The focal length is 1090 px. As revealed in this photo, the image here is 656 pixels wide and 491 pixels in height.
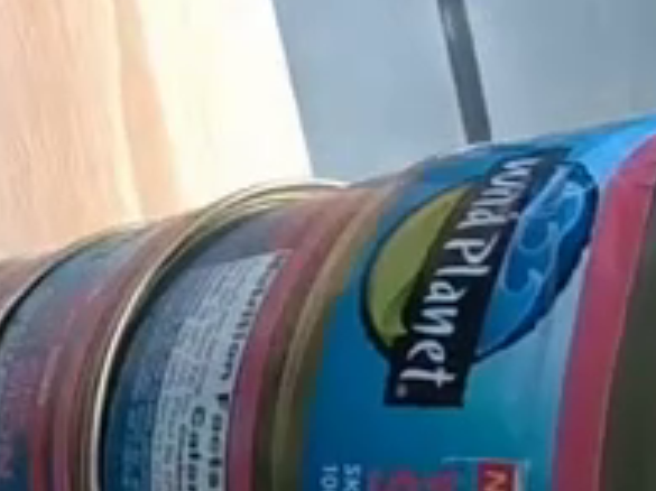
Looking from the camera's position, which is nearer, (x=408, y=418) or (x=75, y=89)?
(x=408, y=418)

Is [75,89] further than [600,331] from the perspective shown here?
Yes

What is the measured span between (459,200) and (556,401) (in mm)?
29

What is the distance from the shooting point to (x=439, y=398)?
10.1 centimetres

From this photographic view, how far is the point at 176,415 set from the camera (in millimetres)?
131

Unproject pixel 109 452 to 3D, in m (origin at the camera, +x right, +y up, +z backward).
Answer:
(-0.027, -0.026, -0.140)

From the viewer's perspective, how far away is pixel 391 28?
184.7 cm

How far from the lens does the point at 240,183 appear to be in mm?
332

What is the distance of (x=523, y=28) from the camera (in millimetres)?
2086

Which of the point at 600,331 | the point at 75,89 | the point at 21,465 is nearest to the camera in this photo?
the point at 600,331

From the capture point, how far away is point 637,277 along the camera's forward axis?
0.312 ft

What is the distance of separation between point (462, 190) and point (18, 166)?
19.1 cm

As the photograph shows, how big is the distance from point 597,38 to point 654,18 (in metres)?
0.25

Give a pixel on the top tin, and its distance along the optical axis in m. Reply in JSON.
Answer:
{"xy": [590, 485], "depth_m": 0.090}

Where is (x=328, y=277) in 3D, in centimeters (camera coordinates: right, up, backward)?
(0.0, -0.4, -12.1)

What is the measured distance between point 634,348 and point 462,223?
0.03m

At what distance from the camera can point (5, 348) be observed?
0.18m

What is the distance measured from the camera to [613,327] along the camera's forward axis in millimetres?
94
